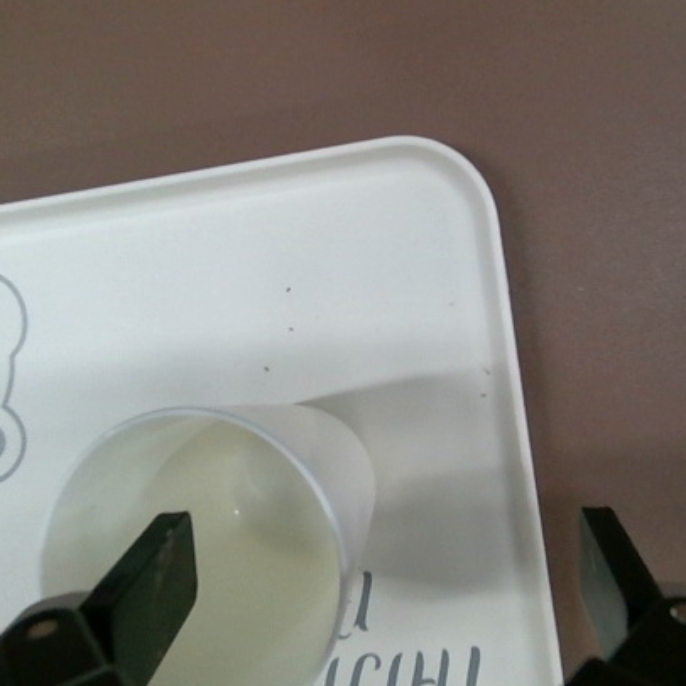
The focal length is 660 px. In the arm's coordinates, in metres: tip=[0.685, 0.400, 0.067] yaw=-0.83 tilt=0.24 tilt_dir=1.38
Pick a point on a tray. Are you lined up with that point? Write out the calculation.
Tray: pixel (330, 279)
Spot straight below the gripper: (424, 467)
Gap right in the image ~ -0.033 m
Gap up in the image ~ 0.066 m
Image right, in the arm's axes = (cos(yaw), sin(yaw)) = (cos(-0.83), sin(-0.83)) = (0.675, -0.738)
Image up, in the arm's axes = (-sin(yaw), cos(yaw)) = (0.738, 0.675)
Move = gap right * image right + gap up * image up = -0.033 * (0.675, -0.738) + 0.066 * (0.738, 0.675) = (0.026, 0.069) m
New position = tip + move = (0.685, 0.400) + (0.026, 0.069) = (0.711, 0.469) m
Distance to move = sqrt(0.026**2 + 0.069**2) = 0.074 m
Lined up (within 0.02 m)? 0.074 >= 0.02, so no
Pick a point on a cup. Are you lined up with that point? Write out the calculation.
Cup: pixel (274, 482)
Spot straight below the gripper: (424, 467)
Gap right in the image ~ -0.053 m
Gap up in the image ~ -0.004 m
Image right, in the arm's axes = (cos(yaw), sin(yaw)) = (cos(-0.83), sin(-0.83)) = (0.675, -0.738)
Image up, in the arm's axes = (-sin(yaw), cos(yaw)) = (0.738, 0.675)
Move = gap right * image right + gap up * image up = -0.053 * (0.675, -0.738) + (-0.004) * (0.738, 0.675) = (-0.039, 0.036) m
New position = tip + move = (0.685, 0.400) + (-0.039, 0.036) = (0.646, 0.436) m
Distance to move = sqrt((-0.039)**2 + 0.036**2) = 0.053 m
Lined up (within 0.02 m)? 0.053 >= 0.02, so no
